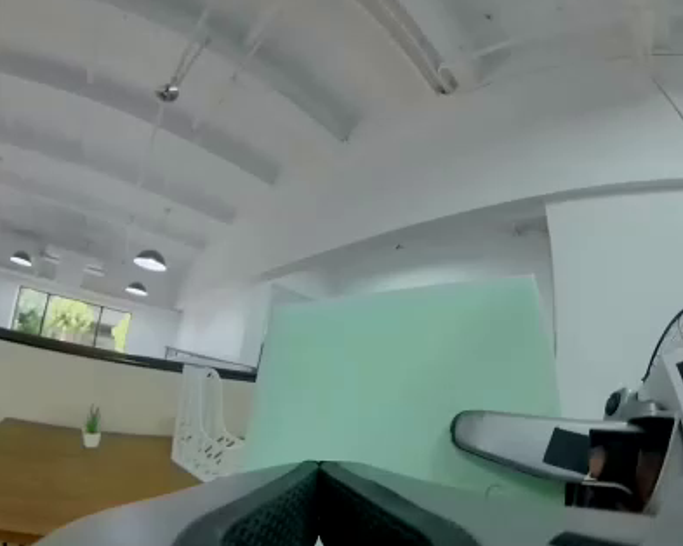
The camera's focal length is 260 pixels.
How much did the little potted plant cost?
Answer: The photo can't tell us what the plant cost.
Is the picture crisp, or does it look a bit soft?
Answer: It looks a bit soft, with fine details slightly blurred.
How far away from the viewer does the point at x=219, y=251 sit?
Answer: 4.33 m
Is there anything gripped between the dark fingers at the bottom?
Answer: Nothing that can be seen.
How much distance lies between the point at x=138, y=294 and the point at x=192, y=371, point to point?
Answer: 6.15 m
Distance of the point at x=219, y=251 relative to the file holder located at x=209, y=430?
Answer: 4.19 m
Say whether the point at x=225, y=459 sits closer to the lens than the file holder located at x=209, y=430 does. Write 1 for yes and 0 for no.
Answer: 1
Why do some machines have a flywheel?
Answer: A flywheel stores rotational energy and helps keep the machine's speed steady.
